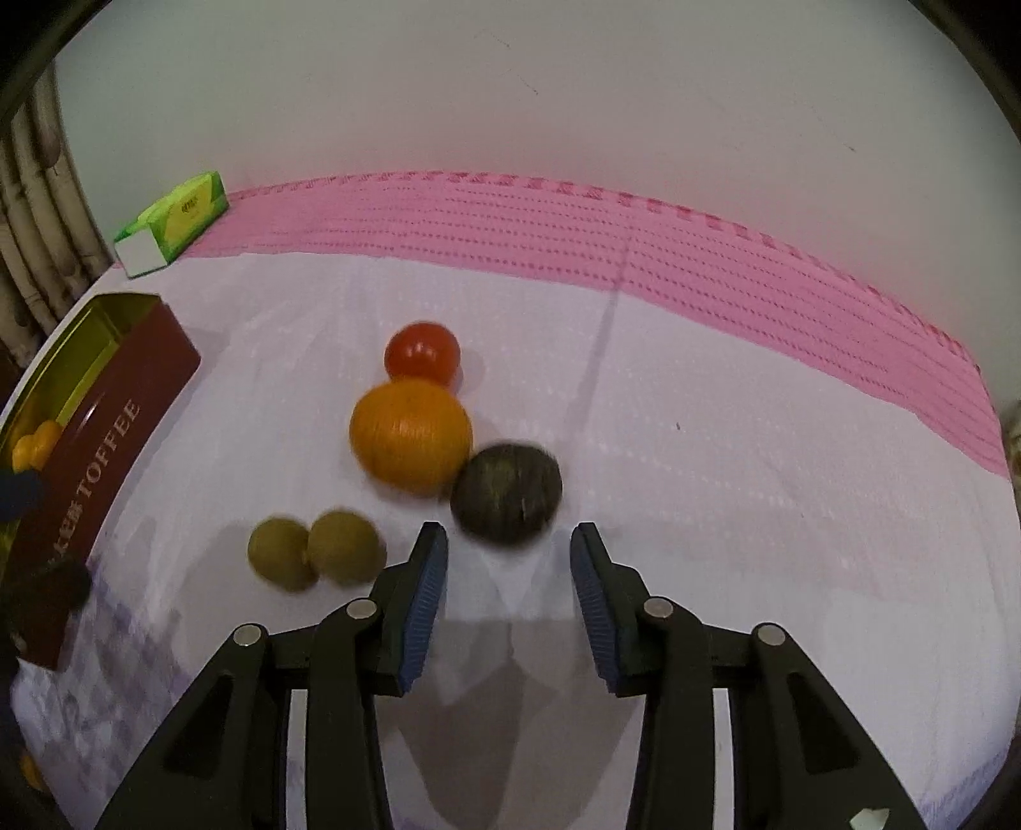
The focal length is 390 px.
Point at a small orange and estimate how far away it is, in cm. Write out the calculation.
Position in the image: (409, 433)
Opposite edges: (386, 483), (435, 383)
Apparent span = sqrt((435 - 386)^2 + (483 - 383)^2) = 111 px
True span: about 3.6 cm
Depth = focal length * true span / apparent span = 390 * 3.6 / 111 = 12.6 cm
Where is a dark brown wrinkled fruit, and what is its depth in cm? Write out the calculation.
Position in the image: (508, 491)
Opposite edges: (460, 471), (555, 512)
Apparent span = sqrt((555 - 460)^2 + (512 - 471)^2) = 103 px
True span: about 3.2 cm
Depth = focal length * true span / apparent span = 390 * 3.2 / 103 = 12.1 cm
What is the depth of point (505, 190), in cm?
28.0
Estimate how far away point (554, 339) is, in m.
0.181
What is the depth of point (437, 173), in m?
0.312
